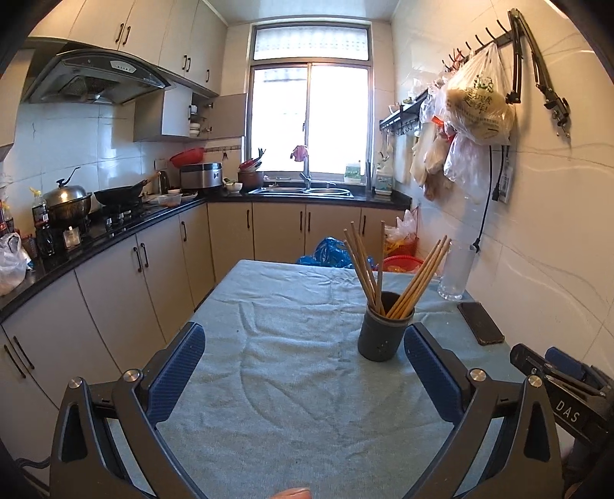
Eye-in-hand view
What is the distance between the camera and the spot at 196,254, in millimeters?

Around 1506 mm.

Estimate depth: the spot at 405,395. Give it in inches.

Around 11.6 in.

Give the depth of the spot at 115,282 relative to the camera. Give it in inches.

Around 30.3 in.

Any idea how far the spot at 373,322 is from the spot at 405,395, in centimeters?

Around 13.3 cm.

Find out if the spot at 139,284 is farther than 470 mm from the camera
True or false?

True.

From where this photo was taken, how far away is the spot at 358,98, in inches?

Around 69.4 in.

